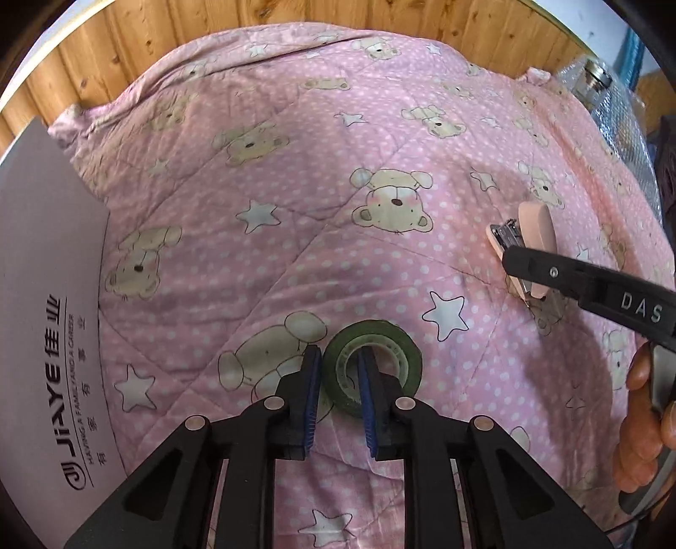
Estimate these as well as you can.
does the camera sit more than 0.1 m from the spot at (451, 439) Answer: no
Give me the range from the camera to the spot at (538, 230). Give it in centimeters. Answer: Close to 11.7 cm.
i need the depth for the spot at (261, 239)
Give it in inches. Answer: Somewhere near 5.8 in.
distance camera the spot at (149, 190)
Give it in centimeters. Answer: Maybe 16.2 cm.
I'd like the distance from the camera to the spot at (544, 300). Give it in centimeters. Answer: The camera is 13.9 cm from the spot at (544, 300).
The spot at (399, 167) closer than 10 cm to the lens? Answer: no
